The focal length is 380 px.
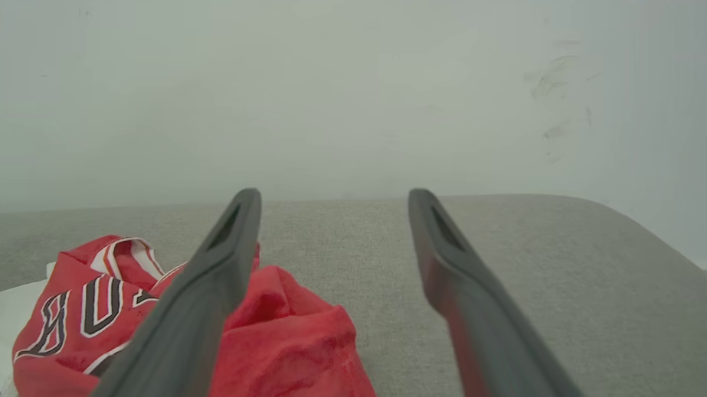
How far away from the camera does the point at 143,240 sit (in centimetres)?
38.4

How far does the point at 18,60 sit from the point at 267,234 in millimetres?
564

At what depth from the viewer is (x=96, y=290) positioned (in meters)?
0.238

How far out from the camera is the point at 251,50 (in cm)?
56.4

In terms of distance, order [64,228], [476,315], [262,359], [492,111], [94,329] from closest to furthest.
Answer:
1. [476,315]
2. [262,359]
3. [94,329]
4. [64,228]
5. [492,111]

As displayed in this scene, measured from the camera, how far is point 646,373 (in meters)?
0.254

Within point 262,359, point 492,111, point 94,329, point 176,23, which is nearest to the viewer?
point 262,359

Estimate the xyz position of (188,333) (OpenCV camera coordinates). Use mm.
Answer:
(-30, 24, 67)

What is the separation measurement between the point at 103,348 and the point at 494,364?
22.9 centimetres

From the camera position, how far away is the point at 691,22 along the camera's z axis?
1.829 feet

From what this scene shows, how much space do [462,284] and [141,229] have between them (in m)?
0.427

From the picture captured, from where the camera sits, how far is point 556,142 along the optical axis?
2.102 ft

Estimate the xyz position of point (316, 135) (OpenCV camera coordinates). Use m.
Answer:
(-0.063, -0.108, 0.628)

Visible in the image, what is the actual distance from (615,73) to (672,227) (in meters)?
0.337

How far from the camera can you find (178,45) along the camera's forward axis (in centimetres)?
55.8

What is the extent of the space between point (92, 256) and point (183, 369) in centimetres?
31.4

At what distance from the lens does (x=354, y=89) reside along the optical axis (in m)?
0.595

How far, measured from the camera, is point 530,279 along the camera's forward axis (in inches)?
13.16

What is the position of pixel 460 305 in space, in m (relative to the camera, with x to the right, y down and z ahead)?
(0.021, 0.021, 0.075)

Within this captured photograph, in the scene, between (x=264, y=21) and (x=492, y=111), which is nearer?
(x=264, y=21)

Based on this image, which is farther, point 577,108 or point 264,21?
point 577,108

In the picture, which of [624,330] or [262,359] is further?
[624,330]

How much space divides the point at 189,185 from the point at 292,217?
1.077ft
